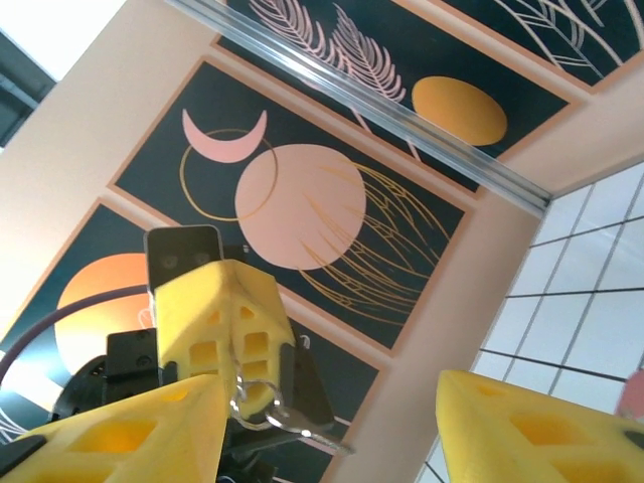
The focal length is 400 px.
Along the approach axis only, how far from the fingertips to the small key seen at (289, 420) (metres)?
0.055m.
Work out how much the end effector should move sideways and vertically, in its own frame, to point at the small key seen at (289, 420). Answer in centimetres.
Left by 1.7cm; down by 7.5cm.
